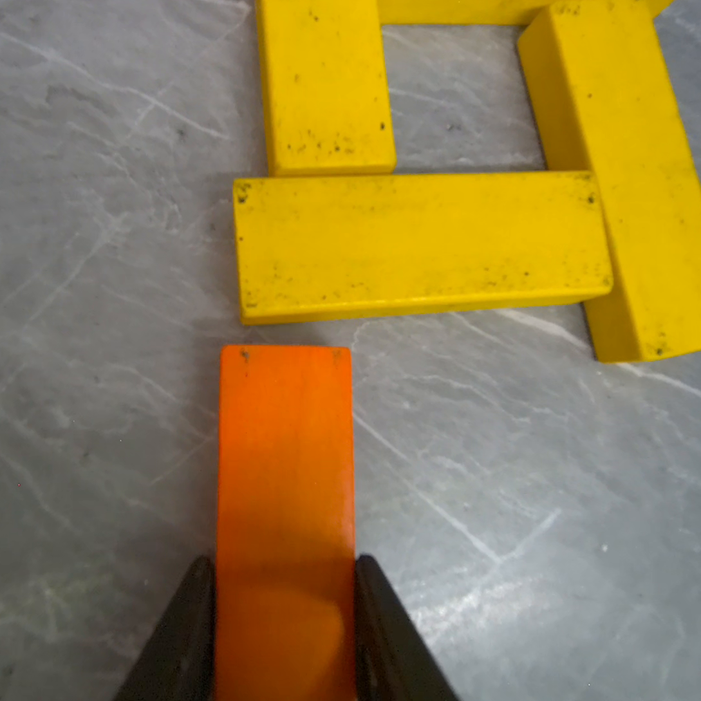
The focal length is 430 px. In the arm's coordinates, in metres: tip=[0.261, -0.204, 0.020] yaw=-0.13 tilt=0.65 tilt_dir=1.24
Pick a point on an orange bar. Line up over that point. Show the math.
Orange bar: pixel (284, 562)
Where the gripper would land: (288, 577)
Error right in the image ≈ -0.002 m
Error up in the image ≈ 0.006 m
Image right, in the arm's axes = (cos(yaw), sin(yaw)) = (cos(-0.13), sin(-0.13)) = (0.992, -0.130)
Image up, in the arm's axes = (-sin(yaw), cos(yaw)) = (0.130, 0.992)
Move = error right × image right + error up × image up = -0.002 × (0.992, -0.130) + 0.006 × (0.130, 0.992) = (-0.001, 0.006) m
Goal = tip + move = (0.261, -0.204) + (-0.001, 0.006) = (0.260, -0.198) m
Distance to move = √((-0.001)² + 0.006²) = 0.006 m
Lined up to begin with (within 0.02 m)? 0.006 < 0.02, so yes
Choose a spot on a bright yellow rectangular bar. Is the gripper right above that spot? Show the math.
Bright yellow rectangular bar: pixel (366, 246)
Where the gripper would land: (288, 577)
Error right in the image ≈ 0.017 m
Error up in the image ≈ 0.069 m
Image right, in the arm's axes = (cos(yaw), sin(yaw)) = (cos(-0.13), sin(-0.13)) = (0.992, -0.130)
Image up, in the arm's axes = (-sin(yaw), cos(yaw)) = (0.130, 0.992)
Move = error right × image right + error up × image up = 0.017 × (0.992, -0.130) + 0.069 × (0.130, 0.992) = (0.026, 0.066) m
Goal = tip + move = (0.261, -0.204) + (0.026, 0.066) = (0.287, -0.138) m
Distance to move = √(0.026² + 0.066²) = 0.071 m
Lined up (within 0.02 m)? 0.071 ≥ 0.02, so no
